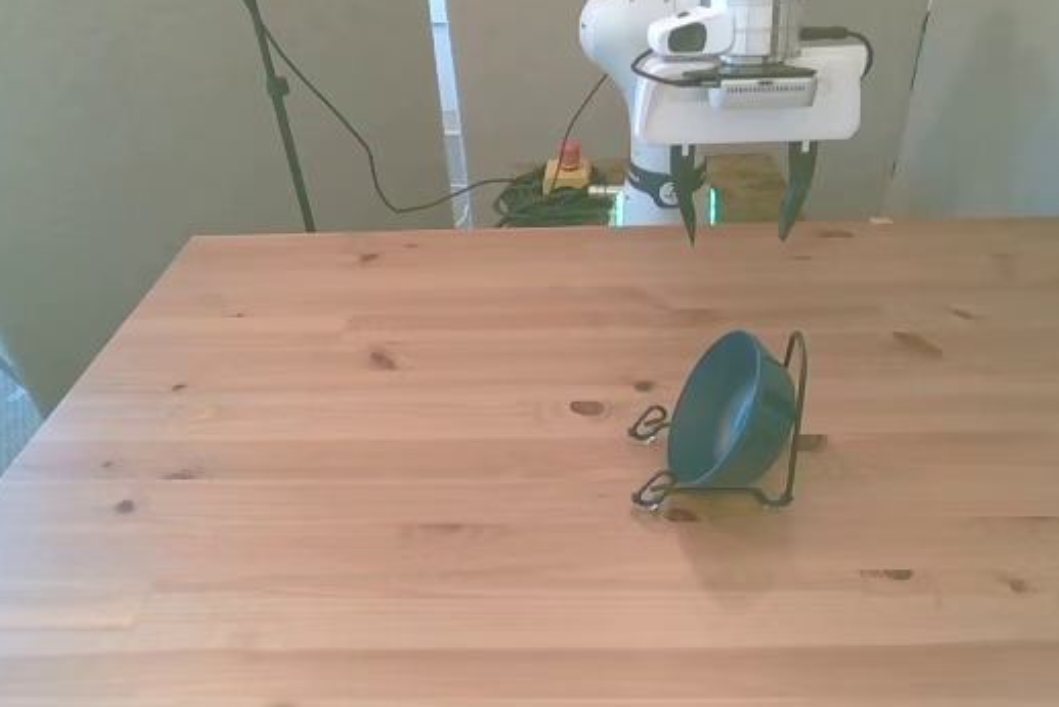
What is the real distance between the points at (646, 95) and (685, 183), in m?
0.093
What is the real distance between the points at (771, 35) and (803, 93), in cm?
7.1
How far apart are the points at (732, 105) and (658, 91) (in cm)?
6.7
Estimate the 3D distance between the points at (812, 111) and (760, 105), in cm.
4.5
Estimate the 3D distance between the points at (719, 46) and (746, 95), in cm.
5.8
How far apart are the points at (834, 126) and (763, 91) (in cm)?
7.2
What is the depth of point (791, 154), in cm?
72.9
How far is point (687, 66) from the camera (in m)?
0.682
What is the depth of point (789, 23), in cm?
65.7
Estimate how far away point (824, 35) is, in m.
0.691
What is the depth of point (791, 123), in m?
0.710
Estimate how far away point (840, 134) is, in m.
0.714
